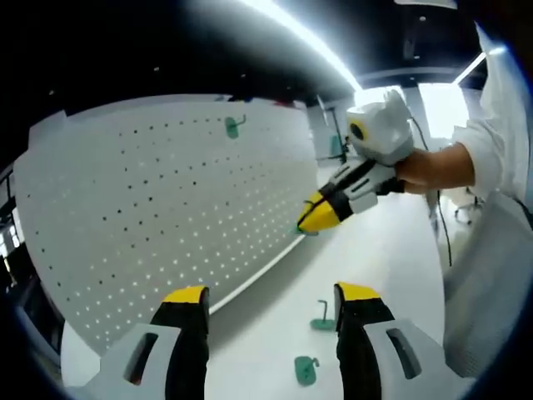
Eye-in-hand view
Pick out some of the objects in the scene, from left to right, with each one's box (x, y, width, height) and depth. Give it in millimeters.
- green hook: [225, 114, 22, 25]; 316 mm
- green hook: [310, 300, 26, 31]; 206 mm

